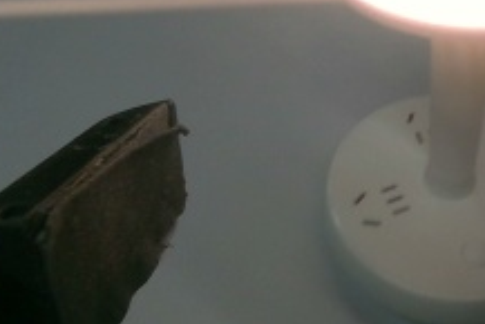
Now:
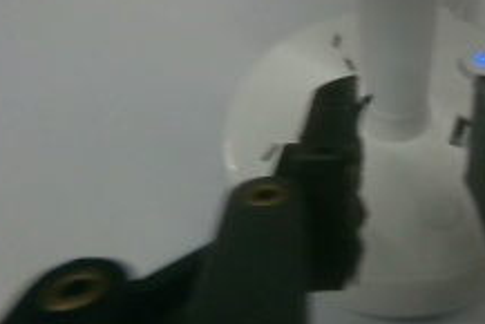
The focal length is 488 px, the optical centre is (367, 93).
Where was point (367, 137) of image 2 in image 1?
[428, 194]
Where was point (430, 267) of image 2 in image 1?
[465, 290]
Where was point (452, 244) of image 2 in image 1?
[483, 277]
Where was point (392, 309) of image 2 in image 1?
[437, 318]
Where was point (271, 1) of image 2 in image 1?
[360, 74]
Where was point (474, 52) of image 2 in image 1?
out of view
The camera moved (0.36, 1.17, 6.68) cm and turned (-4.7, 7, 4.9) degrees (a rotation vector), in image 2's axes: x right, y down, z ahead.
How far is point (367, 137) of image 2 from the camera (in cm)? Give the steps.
Same point in image 1: (428, 194)
Lens distortion: small
Without the rotation = (428, 194) rotated by (4.7, -7, -4.9) degrees = (374, 149)
Parallax in y = 149 - 137 = 12 px
Pixels from centre = 149 - 93 = 56 px
Depth = (focal length * move down - pixels from centre * move ahead) / parallax = (488 * 1.17 - 56 * 6.68) / 12 = (570.96 - 374.08) / 12 = 196.88 / 12 = 16.4 cm
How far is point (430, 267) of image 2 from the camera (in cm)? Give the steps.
Same point in image 1: (465, 290)
Lens distortion: small
Without the rotation = (465, 290) rotated by (4.7, -7, -4.9) degrees = (416, 236)
Parallax in y = 236 - 267 = -31 px
Pixels from centre = 236 - 93 = 143 px
Depth = (focal length * move down - pixels from centre * move ahead) / parallax = (488 * 1.17 - 143 * 6.68) / (-31) = (570.96 - 955.24) / (-31) = -384.28 / (-31) = 12.4 cm
